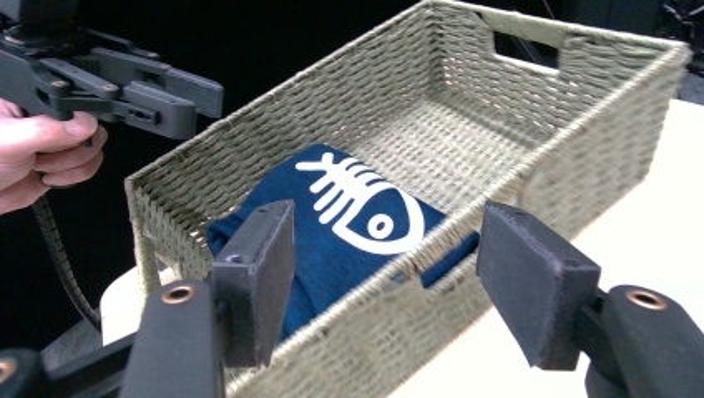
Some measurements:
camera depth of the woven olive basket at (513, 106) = 397 millimeters
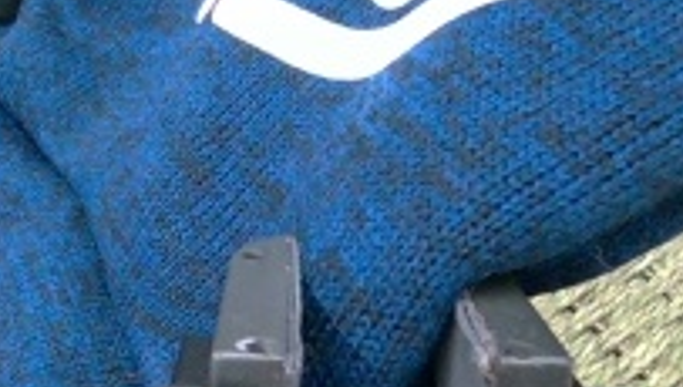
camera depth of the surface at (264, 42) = 139 millimeters
